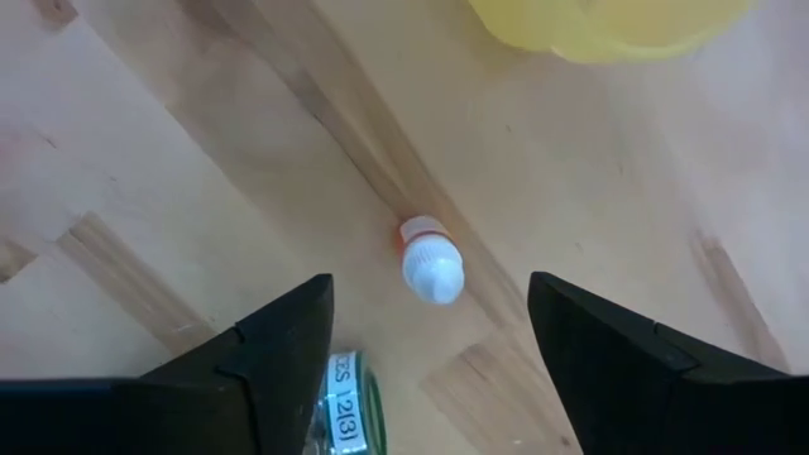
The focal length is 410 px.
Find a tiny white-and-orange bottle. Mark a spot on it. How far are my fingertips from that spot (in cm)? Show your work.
Where the fingertips would meet: pixel (441, 297), depth: about 10.9 cm
Tiny white-and-orange bottle: pixel (431, 254), depth: about 11.4 cm
Ahead = object depth - fingertip depth = 11.4 - 10.9 = 0.5 cm
Right of the fingertips: about -0.2 cm
Down from the fingertips: about -1.1 cm
Distance = sqrt(ahead^2 + right^2 + down^2) = sqrt(0.5^2 + (-0.2)^2 + (-1.1)^2) = 1.2 cm
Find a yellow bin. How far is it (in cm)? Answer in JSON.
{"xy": [594, 30], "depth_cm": 7.9}
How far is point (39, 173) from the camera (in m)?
0.136
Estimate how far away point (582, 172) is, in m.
0.149
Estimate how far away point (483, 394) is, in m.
0.171
